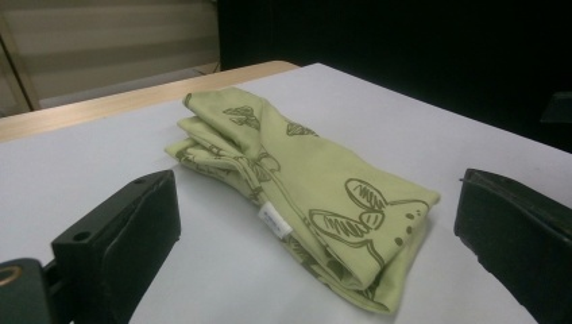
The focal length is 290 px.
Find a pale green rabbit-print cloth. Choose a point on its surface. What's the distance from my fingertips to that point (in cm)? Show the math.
Where the fingertips would meet: pixel (311, 181), depth ≈ 11.4 cm
Pale green rabbit-print cloth: pixel (352, 211), depth ≈ 21.7 cm
Ahead = object depth - fingertip depth = 21.7 - 11.4 = 10.3 cm
Right of the fingertips ≈ 4.0 cm
Down from the fingertips ≈ 2.9 cm
Straight-line distance = √(ahead² + right² + down²) = √(10.3² + 4.0² + 2.9²) = 11.4 cm
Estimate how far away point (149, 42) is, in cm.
138.9
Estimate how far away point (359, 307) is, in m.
0.18
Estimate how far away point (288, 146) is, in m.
0.27
